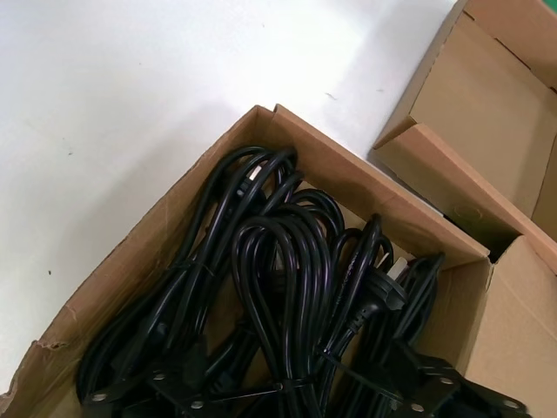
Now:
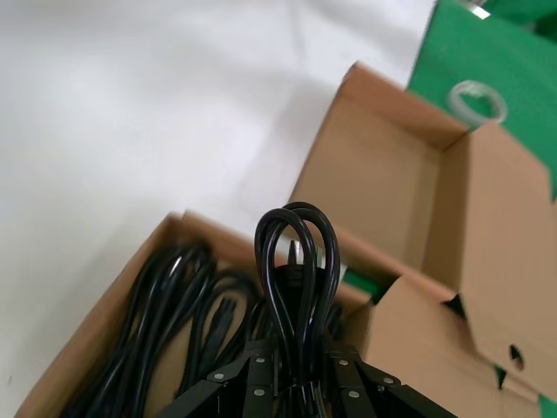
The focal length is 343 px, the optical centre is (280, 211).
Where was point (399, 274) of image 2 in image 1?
[520, 233]
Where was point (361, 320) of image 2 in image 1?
[470, 277]
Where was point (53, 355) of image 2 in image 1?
[100, 254]
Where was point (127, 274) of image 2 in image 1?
[199, 171]
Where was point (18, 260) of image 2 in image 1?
[67, 138]
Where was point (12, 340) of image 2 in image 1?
[55, 229]
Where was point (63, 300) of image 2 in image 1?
[114, 192]
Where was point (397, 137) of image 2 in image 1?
[516, 74]
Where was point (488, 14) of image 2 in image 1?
out of view
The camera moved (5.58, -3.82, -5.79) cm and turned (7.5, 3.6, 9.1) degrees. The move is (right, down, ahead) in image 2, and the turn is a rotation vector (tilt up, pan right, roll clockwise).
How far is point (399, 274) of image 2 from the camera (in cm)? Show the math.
In image 1: (520, 233)
Lens distortion: small
Corrected for the turn = (520, 233) rotated by (-7.5, -3.6, -9.1) degrees = (495, 241)
Disparity in x = 495 - 399 = 96 px
Pixels from centre = 495 - 280 = 215 px
Depth = (focal length * move right - pixels from centre * move ahead) / disparity = (343 * 5.58 - 215 * (-5.79)) / 96 = (1913.94 - (-1244.85)) / 96 = 3158.79 / 96 = 32.9 cm
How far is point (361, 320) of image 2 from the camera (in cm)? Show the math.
In image 1: (470, 277)
Lens distortion: small
Corrected for the turn = (470, 277) rotated by (-7.5, -3.6, -9.1) degrees = (459, 292)
Disparity in x = 459 - 361 = 98 px
Pixels from centre = 459 - 280 = 179 px
Depth = (focal length * move right - pixels from centre * move ahead) / disparity = (343 * 5.58 - 179 * (-5.79)) / 98 = (1913.94 - (-1036.41)) / 98 = 2950.35 / 98 = 30.1 cm
